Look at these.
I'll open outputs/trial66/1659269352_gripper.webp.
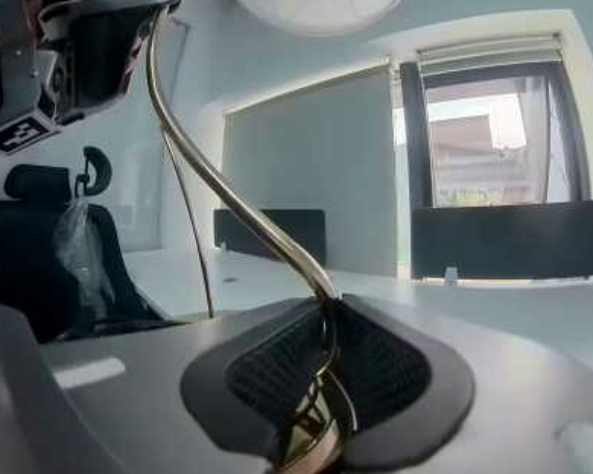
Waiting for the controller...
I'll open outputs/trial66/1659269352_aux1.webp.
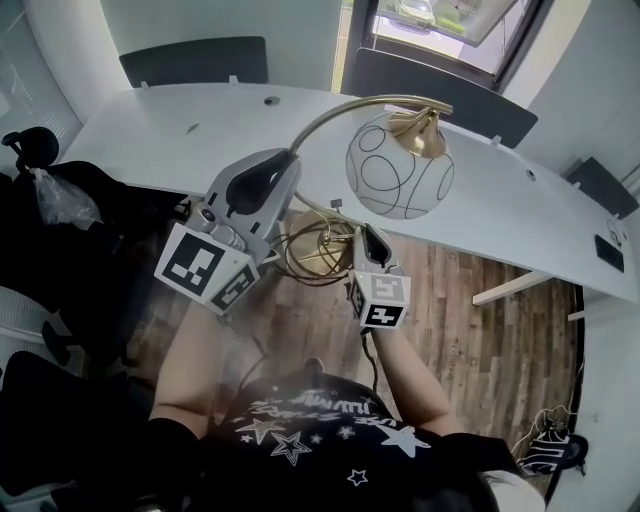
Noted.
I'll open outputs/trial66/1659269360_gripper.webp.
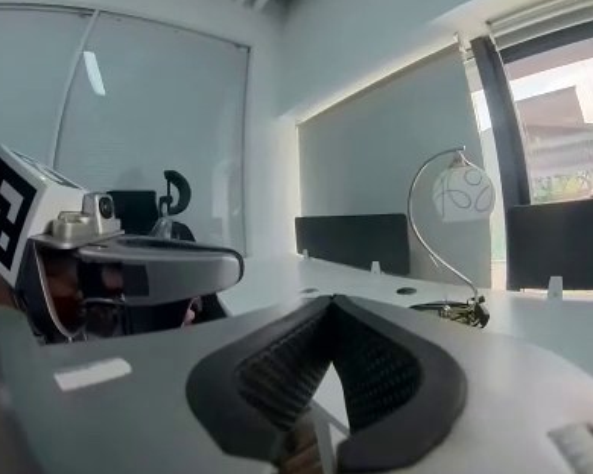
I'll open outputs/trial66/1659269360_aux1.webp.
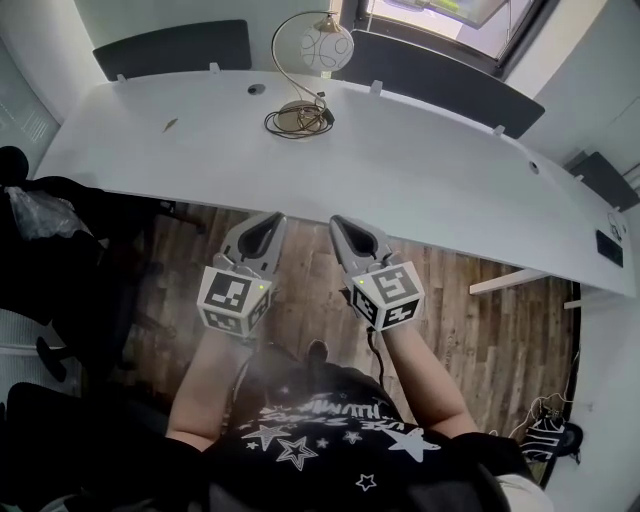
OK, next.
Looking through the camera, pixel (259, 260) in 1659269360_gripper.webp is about 1399 mm away.
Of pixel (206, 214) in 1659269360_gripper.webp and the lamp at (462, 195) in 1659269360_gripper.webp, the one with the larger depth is pixel (206, 214) in 1659269360_gripper.webp.
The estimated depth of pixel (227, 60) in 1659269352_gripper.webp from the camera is 1281 mm.
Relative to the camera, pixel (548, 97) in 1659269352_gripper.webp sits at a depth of 521 mm.
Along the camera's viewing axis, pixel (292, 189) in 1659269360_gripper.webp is 1640 mm out.
